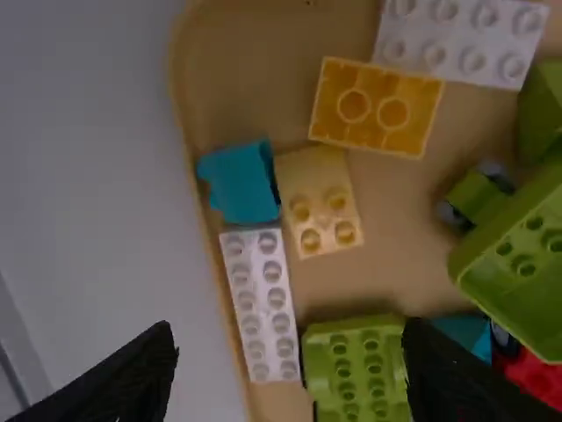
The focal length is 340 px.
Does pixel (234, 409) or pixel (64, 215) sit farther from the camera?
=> pixel (234, 409)
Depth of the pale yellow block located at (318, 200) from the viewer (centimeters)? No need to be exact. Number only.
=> 16
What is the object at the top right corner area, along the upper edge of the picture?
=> It is a white toy building brick with round studs on top.
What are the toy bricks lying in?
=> A shallow tan tray or bin
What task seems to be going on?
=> Picking up or sorting toy bricks
